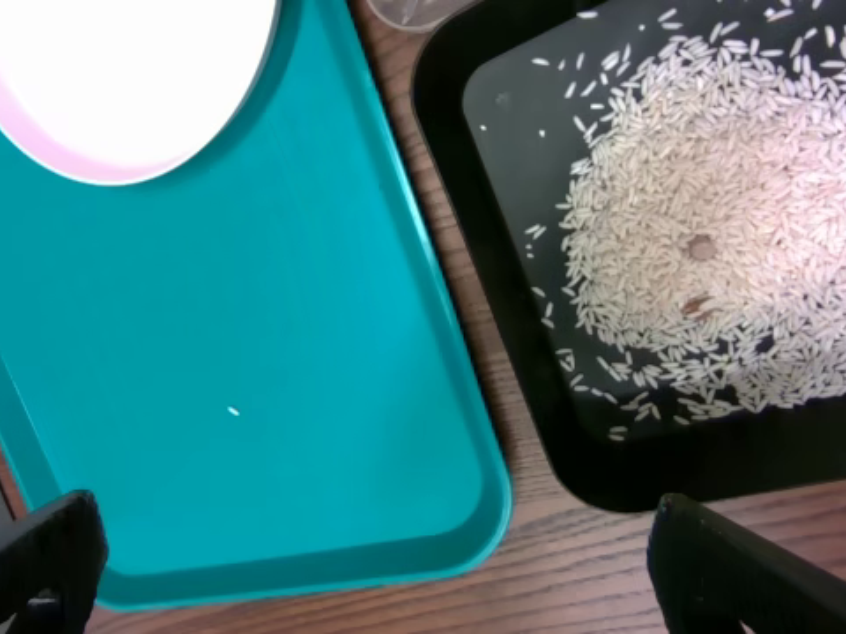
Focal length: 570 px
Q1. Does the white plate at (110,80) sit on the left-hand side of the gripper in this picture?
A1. yep

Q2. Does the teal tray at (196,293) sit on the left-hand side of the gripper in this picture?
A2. yep

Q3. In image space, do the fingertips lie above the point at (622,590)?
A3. yep

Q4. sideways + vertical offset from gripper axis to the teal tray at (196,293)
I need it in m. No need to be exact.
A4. 0.09 m to the left; 0.04 m down

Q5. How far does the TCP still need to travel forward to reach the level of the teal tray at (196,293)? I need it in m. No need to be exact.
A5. 0.20 m

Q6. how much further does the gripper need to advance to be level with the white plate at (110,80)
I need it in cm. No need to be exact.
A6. 23 cm

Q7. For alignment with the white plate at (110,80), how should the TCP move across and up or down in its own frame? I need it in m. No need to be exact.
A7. 0.13 m to the left; 0.06 m up

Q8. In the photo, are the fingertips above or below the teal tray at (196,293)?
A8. below

